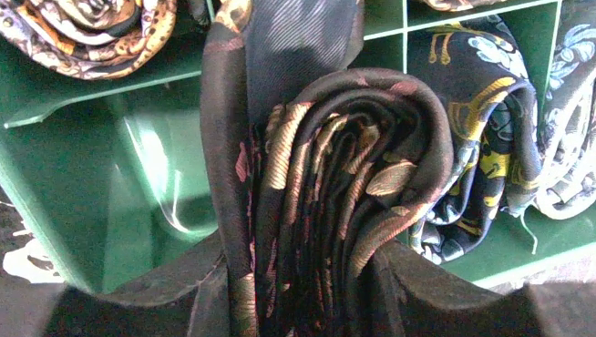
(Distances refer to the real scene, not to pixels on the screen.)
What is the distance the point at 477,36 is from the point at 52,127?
5.63 inches

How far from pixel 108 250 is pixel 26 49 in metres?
0.078

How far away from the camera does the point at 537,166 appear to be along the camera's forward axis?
0.470 ft

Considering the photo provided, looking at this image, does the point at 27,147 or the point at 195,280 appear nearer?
the point at 195,280

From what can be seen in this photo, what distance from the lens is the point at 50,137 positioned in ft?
0.410

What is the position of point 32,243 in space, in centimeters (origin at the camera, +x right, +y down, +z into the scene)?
(-13.8, 3.9, 20.9)

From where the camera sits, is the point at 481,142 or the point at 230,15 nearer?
the point at 230,15

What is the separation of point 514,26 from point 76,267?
0.182 metres

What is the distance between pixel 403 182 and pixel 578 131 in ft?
0.474

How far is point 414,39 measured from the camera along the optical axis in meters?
0.139

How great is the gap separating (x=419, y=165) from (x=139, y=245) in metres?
0.136

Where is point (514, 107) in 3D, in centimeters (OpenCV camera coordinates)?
(7.0, -2.0, 12.3)

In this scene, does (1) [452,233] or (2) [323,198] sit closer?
(2) [323,198]

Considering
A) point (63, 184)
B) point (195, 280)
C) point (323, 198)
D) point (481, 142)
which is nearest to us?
point (195, 280)

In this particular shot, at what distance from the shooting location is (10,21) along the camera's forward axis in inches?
3.87

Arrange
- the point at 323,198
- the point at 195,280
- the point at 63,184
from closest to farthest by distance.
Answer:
the point at 195,280 → the point at 323,198 → the point at 63,184

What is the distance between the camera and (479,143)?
0.177m

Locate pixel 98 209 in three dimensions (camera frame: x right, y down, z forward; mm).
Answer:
(-74, 15, 149)

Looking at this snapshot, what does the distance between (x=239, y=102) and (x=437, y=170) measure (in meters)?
0.049

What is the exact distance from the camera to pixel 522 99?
0.383ft

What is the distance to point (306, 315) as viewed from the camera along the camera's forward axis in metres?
0.103

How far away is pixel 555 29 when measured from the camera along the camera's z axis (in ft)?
0.453

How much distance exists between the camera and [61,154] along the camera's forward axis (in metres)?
0.130
